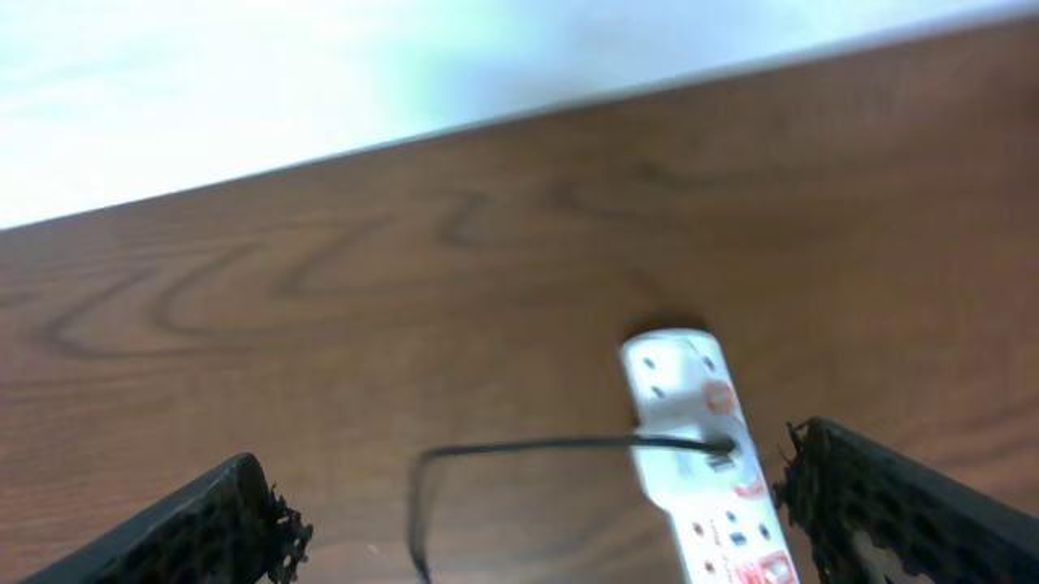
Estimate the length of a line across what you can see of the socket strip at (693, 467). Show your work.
Physical span ≈ 7.2 cm
Opposite edges: (642, 484), (754, 447)
Apparent span = √((754 - 642)² + (484 - 447)²) = 118 px
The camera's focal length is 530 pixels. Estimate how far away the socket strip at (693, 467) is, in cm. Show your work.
Distance from the camera = focal length × physical span / apparent span = 530 × 7.2 / 118 = 32.3 cm
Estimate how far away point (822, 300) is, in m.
0.400
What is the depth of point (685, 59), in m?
0.421
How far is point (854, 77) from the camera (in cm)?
44.5
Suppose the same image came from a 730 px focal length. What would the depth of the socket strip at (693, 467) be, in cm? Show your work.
Distance from the camera = focal length × physical span / apparent span = 730 × 7.2 / 118 = 44.5 cm
